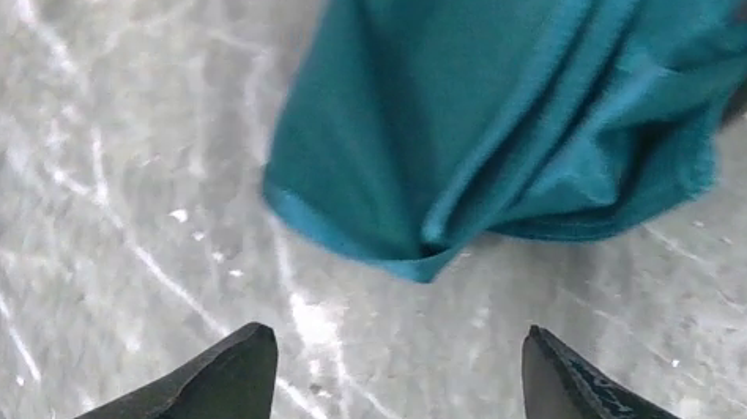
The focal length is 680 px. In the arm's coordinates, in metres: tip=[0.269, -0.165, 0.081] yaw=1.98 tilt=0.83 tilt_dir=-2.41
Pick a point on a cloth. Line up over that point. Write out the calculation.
Cloth: at (530, 60)
Spot straight below the gripper: (478, 290)
Error right in the image ≈ 0.017 m
Error up in the image ≈ 0.068 m
Image right, in the arm's axes = (cos(yaw), sin(yaw)) = (cos(1.98), sin(1.98)) = (-0.398, 0.917)
Image up, in the arm's axes = (-sin(yaw), cos(yaw)) = (-0.917, -0.398)
Move = error right × image right + error up × image up = 0.017 × (-0.398, 0.917) + 0.068 × (-0.917, -0.398) = (-0.069, -0.011) m
Goal = tip + move = (0.269, -0.165) + (-0.069, -0.011) = (0.200, -0.176) m
Length of the move = √((-0.069)² + (-0.011)²) = 0.070 m
Already lined up (within 0.02 m)? 0.070 ≥ 0.02, so no
